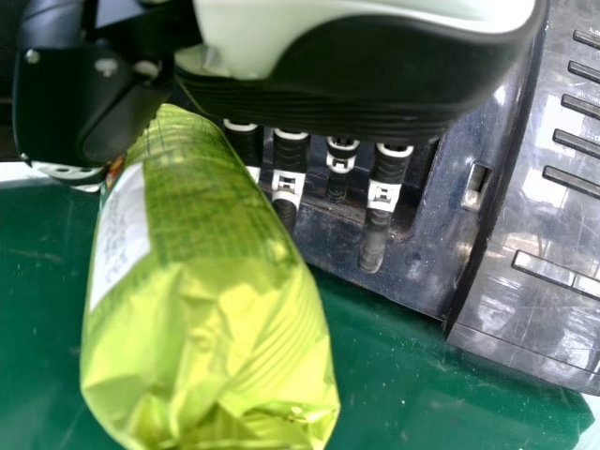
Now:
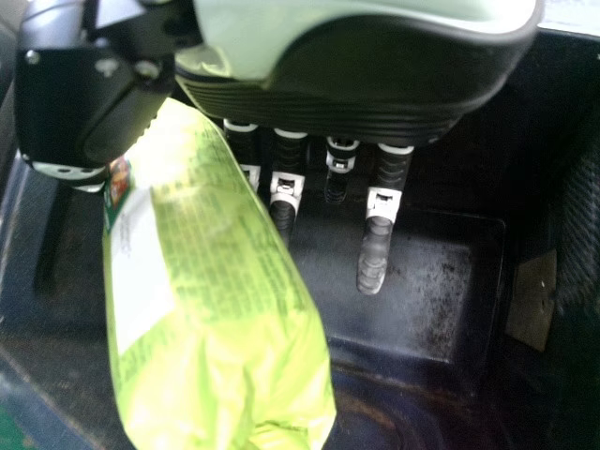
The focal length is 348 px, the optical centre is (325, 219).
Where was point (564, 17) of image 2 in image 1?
out of view
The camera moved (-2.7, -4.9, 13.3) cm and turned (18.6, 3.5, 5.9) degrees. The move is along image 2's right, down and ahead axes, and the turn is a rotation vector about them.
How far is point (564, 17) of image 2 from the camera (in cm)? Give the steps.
Match in image 1: out of view, so can't triangulate
Estimated depth ≈ 9.0 cm
